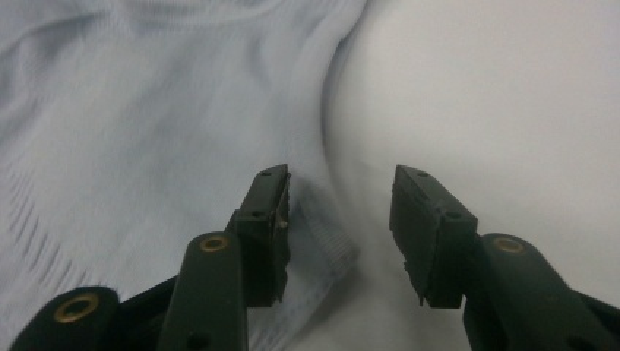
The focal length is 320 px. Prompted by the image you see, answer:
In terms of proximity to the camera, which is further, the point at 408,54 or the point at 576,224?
the point at 408,54

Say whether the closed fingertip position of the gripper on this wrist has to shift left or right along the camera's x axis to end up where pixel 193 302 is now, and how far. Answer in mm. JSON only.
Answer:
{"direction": "left", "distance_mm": 28}

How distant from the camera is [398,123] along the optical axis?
148 millimetres

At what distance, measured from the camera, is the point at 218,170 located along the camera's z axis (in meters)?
0.14

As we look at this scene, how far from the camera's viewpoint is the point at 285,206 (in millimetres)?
91

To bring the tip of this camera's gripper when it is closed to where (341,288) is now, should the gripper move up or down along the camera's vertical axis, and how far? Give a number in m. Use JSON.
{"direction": "down", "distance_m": 0.030}

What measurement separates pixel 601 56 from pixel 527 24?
0.120ft

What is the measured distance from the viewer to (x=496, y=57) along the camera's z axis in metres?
0.16

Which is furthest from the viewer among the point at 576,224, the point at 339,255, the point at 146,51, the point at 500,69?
the point at 146,51

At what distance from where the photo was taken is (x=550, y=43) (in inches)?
6.22

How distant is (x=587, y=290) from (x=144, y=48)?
0.23m

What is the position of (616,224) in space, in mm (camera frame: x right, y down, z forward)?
(117, 19, 120)

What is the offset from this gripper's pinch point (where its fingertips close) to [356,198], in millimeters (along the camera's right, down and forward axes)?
(10, 3, 17)

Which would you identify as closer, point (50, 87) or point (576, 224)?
point (576, 224)

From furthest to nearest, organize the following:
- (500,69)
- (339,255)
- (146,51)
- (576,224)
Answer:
1. (146,51)
2. (500,69)
3. (576,224)
4. (339,255)

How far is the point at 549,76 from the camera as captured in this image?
15.0 cm

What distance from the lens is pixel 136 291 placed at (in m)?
0.11

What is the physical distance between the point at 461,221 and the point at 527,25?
15.0 cm

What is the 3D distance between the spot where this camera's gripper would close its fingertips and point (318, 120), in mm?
38

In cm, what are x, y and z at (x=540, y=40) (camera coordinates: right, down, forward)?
(11.7, -6.8, 15.9)

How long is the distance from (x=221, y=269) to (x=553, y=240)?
0.412ft

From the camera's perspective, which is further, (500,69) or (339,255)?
(500,69)

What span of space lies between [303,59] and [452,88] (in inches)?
2.92

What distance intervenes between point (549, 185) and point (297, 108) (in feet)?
0.36

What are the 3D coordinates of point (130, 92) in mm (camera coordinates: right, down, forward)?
(-95, -44, 169)

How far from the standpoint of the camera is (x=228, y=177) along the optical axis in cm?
13.5

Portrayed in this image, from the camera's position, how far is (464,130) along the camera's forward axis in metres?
0.14
